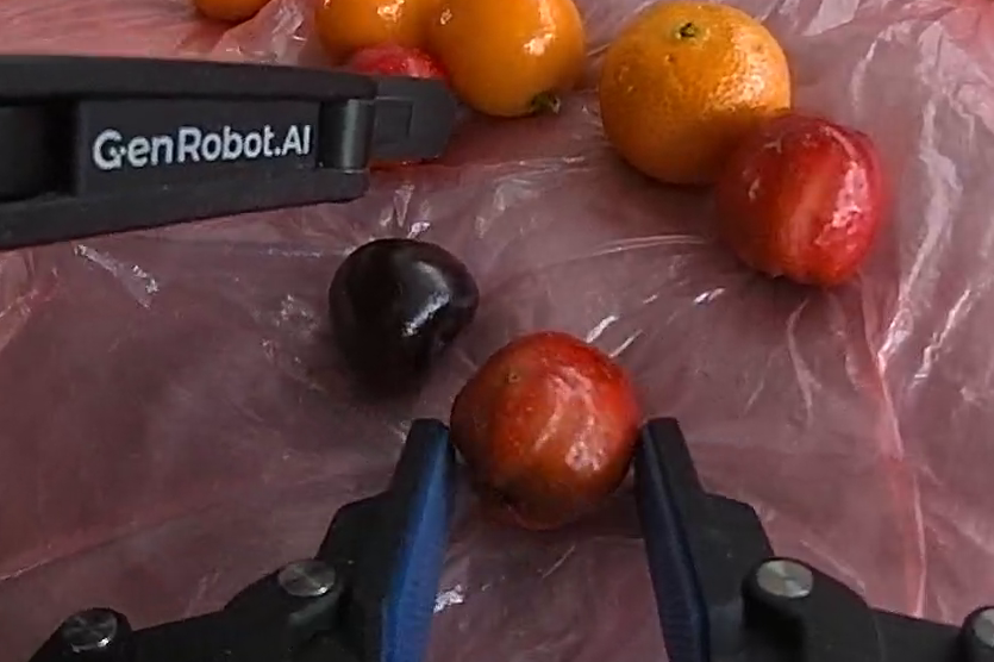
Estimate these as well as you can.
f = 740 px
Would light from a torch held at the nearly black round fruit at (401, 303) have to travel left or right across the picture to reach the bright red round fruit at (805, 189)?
right
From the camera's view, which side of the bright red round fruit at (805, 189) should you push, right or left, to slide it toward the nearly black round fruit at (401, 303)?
right
